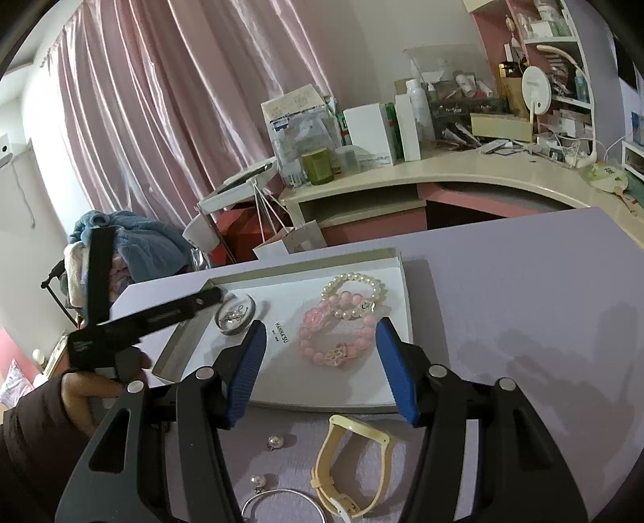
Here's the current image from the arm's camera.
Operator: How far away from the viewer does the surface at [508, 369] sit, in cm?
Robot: 14.9 cm.
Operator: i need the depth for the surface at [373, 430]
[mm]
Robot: 128 mm.
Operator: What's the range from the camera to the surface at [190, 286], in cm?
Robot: 44.1 cm.
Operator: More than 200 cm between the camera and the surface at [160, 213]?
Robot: Nope.
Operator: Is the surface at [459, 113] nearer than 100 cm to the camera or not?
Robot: Yep.
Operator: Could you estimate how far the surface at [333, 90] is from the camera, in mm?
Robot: 745 mm.
